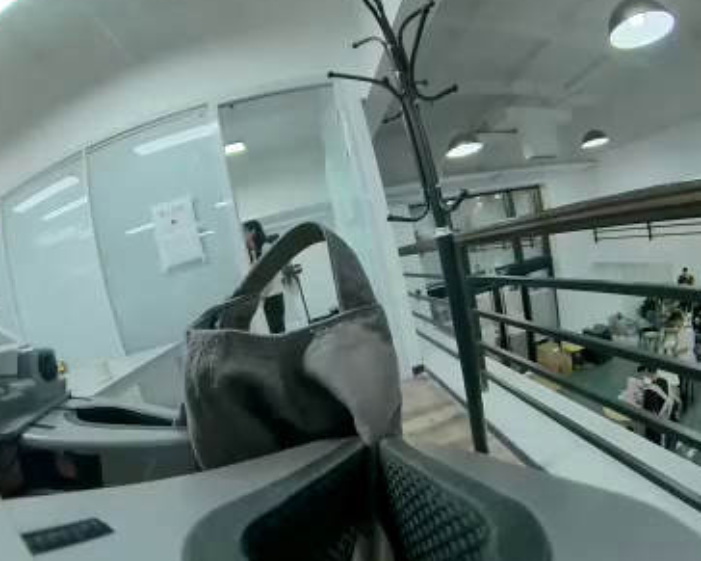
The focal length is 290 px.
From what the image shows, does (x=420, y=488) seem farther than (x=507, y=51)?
No

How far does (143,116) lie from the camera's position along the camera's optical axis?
179.1cm

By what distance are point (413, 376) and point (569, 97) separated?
536.1 centimetres

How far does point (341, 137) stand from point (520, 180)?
4.91 m

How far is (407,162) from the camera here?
15.986 ft

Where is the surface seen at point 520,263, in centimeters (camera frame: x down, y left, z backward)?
(-41.3, -376.4, -582.5)

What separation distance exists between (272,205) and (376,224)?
1.08 meters

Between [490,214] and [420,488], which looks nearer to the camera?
[420,488]

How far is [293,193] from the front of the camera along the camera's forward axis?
259.1 centimetres

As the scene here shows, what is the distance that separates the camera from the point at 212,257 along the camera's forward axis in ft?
6.47

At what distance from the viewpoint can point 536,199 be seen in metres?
5.62

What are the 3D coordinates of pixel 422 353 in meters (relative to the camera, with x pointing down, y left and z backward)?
(0.588, -0.576, -2.235)

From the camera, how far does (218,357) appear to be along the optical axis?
0.11 meters

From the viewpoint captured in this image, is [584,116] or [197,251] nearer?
[197,251]

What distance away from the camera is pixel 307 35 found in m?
1.91

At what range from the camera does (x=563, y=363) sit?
535.1 centimetres

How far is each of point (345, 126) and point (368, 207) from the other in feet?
2.06
